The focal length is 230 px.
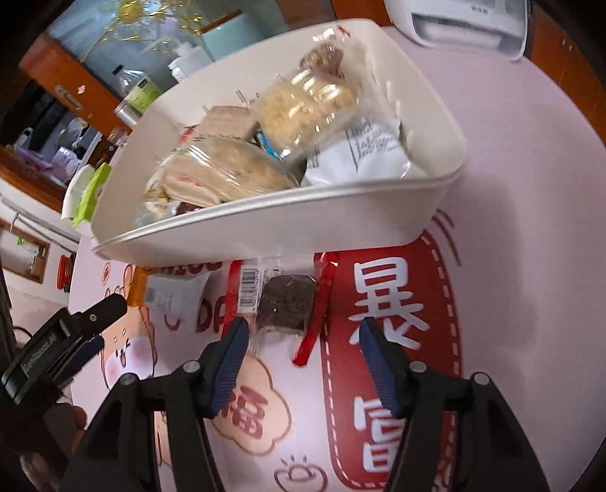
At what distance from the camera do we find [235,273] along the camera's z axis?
0.189 m

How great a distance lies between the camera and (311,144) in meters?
0.125

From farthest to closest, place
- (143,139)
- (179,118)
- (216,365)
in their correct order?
(179,118) > (143,139) > (216,365)

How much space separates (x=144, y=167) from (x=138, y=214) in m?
0.066

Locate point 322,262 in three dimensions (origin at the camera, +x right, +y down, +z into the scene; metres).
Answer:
(0.014, 0.002, 0.168)

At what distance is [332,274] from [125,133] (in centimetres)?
70.4

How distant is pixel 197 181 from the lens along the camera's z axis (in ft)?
0.505

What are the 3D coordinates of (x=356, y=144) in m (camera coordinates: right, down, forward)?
(0.032, -0.070, 0.124)

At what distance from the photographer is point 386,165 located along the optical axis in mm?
118

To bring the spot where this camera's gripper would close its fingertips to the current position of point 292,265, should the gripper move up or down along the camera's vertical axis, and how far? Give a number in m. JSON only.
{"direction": "up", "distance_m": 0.032}

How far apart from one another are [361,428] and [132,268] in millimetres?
315

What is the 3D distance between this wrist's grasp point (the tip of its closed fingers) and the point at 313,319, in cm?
1.2

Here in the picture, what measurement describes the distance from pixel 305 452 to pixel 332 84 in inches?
9.99

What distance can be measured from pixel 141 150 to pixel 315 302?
0.292 meters

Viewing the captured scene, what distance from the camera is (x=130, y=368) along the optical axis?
0.204 meters

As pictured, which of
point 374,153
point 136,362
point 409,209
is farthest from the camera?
point 136,362

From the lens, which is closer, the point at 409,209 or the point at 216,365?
the point at 216,365

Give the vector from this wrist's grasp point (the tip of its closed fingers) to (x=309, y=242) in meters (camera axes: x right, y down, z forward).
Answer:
(0.002, -0.048, 0.015)

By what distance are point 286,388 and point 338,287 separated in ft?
0.269

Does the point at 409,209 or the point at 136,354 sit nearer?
the point at 409,209

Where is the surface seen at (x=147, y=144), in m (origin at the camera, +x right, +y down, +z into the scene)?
(-0.212, -0.158, 0.231)

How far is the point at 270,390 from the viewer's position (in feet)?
0.495

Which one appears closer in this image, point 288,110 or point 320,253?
point 288,110

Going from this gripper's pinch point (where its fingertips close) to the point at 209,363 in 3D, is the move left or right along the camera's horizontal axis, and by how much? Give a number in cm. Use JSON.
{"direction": "left", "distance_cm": 3.6}

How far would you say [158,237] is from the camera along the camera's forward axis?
12.8cm

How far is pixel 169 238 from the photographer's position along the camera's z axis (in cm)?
13.1

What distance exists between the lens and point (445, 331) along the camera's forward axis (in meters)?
0.126
